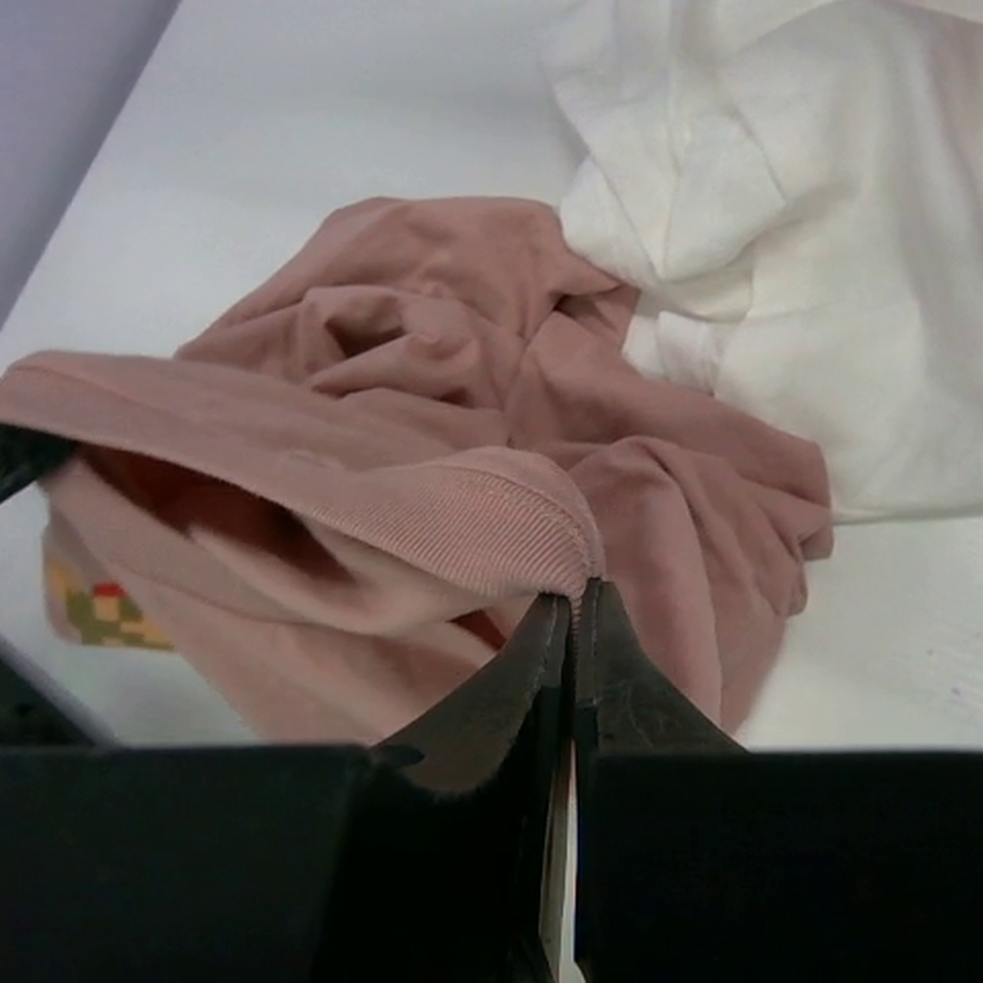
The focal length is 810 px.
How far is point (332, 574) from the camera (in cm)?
17.9
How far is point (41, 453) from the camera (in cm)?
19.8
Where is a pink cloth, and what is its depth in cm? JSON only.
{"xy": [472, 336], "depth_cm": 35.7}
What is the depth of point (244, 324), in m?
0.383
